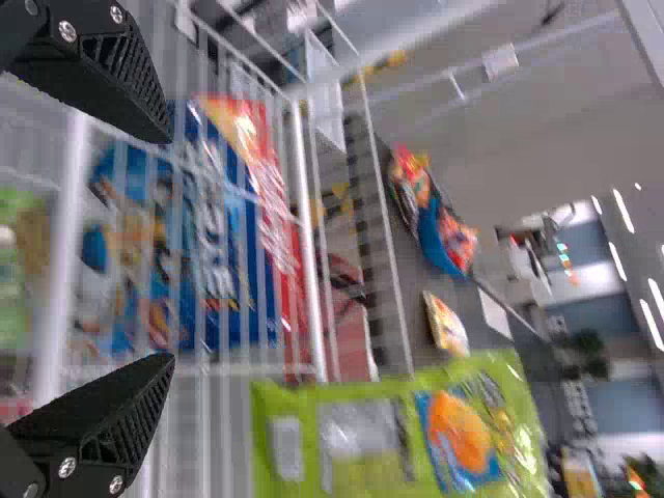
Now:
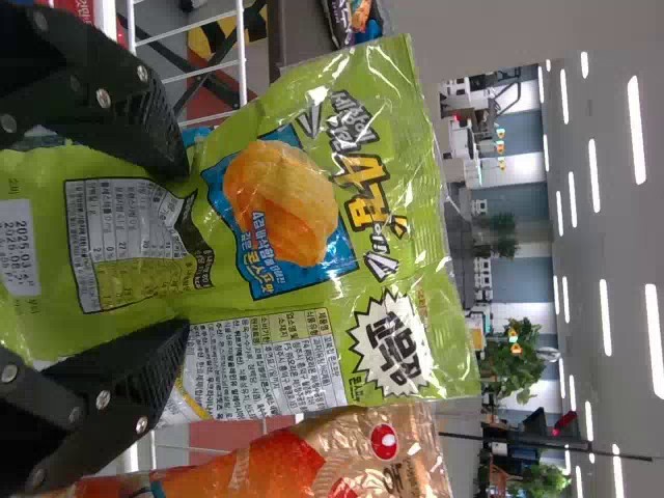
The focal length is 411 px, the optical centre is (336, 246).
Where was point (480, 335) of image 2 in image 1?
[591, 479]
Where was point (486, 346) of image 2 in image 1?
[602, 493]
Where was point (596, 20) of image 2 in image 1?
[631, 164]
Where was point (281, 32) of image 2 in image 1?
[367, 227]
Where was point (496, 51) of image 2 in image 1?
[544, 197]
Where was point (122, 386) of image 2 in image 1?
out of view
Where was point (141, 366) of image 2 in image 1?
out of view
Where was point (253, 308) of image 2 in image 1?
out of view
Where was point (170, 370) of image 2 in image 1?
out of view
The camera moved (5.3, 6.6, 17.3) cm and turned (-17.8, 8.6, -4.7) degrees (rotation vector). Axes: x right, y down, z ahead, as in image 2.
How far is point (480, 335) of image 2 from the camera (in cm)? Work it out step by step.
In image 1: (591, 479)
Lens distortion: small
Corrected for the turn = (591, 479) rotated by (17.8, -8.6, 4.7) degrees = (478, 335)
Parallax in x = 478 − 480 = -2 px, too small to triangulate
Depth ≈ 735.2 cm
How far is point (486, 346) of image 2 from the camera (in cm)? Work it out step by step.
In image 1: (602, 493)
Lens distortion: small
Corrected for the turn = (602, 493) rotated by (17.8, -8.6, 4.7) degrees = (484, 346)
Parallax in x = 484 − 486 = -2 px, too small to triangulate
Depth ≈ 752.4 cm
